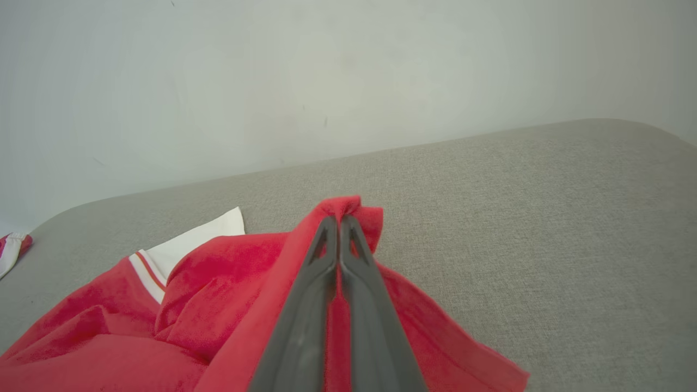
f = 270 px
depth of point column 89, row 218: 16.2 inches.
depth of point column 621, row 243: 7.5 inches.
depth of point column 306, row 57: 16.9 inches.
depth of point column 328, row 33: 16.0 inches.
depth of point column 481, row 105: 17.8 inches.
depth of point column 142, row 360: 6.1 inches.
